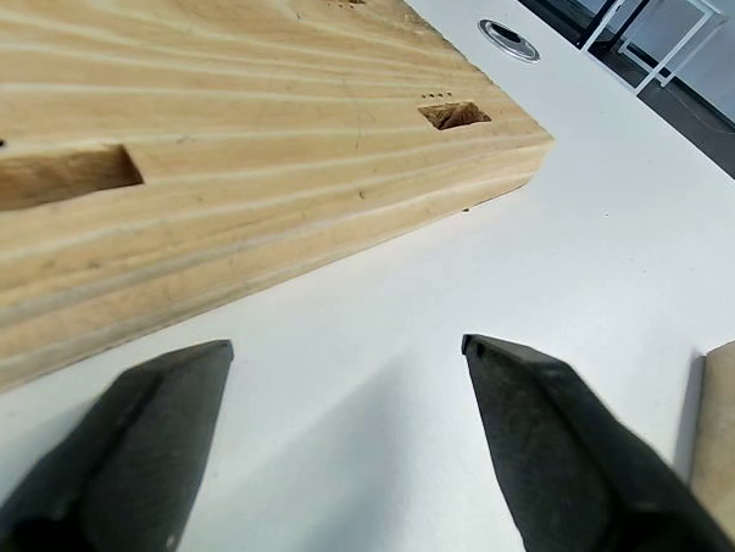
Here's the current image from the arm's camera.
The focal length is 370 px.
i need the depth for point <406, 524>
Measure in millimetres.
96

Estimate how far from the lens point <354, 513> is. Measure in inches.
3.7

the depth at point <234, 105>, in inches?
4.9

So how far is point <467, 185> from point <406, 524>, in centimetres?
13.7

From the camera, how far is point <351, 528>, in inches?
3.6

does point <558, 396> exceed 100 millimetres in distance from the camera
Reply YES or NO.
NO

